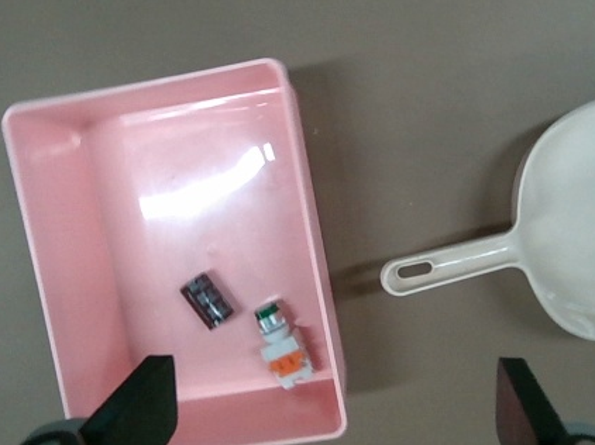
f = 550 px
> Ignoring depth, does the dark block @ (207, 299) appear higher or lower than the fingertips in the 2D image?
Higher.
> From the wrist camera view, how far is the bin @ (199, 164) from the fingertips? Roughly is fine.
42 cm.
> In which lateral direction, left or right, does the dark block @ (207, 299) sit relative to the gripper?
Left.
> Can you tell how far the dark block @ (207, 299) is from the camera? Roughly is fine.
54 cm.
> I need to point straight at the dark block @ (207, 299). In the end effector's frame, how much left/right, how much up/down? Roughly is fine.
Left by 15 cm / down by 9 cm.
